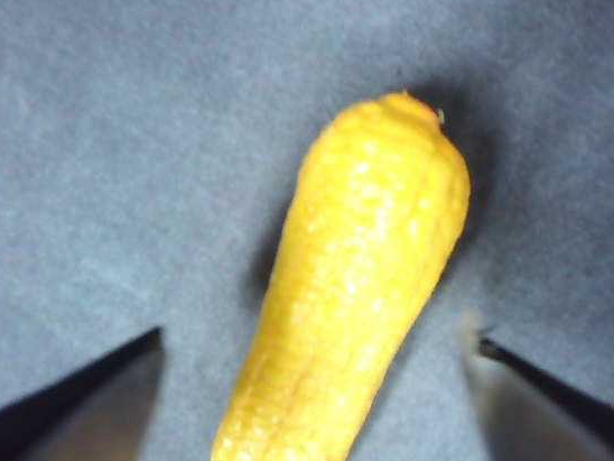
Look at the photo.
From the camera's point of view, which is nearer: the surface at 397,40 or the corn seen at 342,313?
the corn seen at 342,313
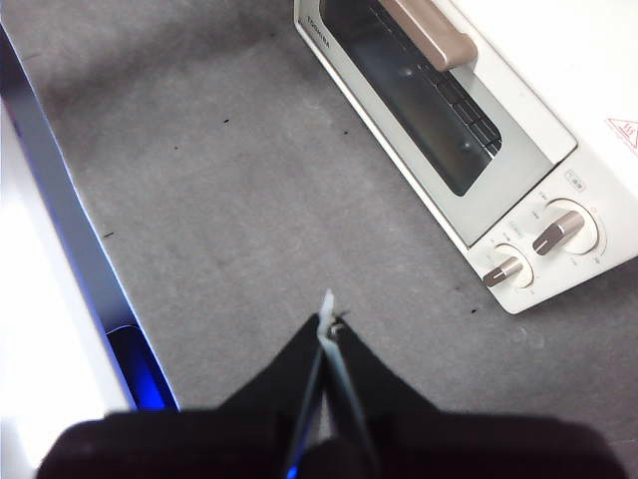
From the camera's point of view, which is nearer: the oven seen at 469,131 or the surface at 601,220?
the surface at 601,220
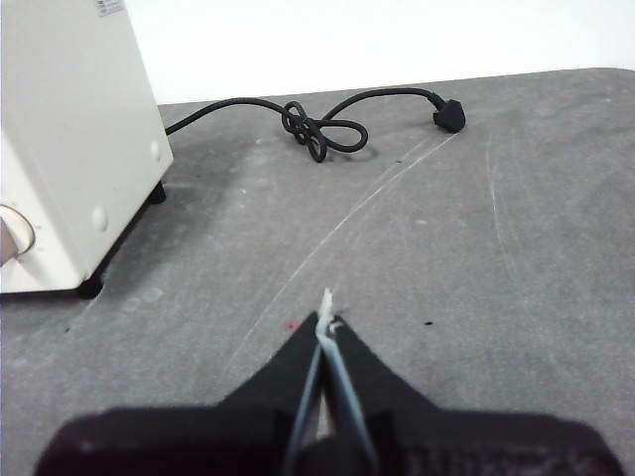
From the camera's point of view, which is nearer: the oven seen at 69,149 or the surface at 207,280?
the oven seen at 69,149
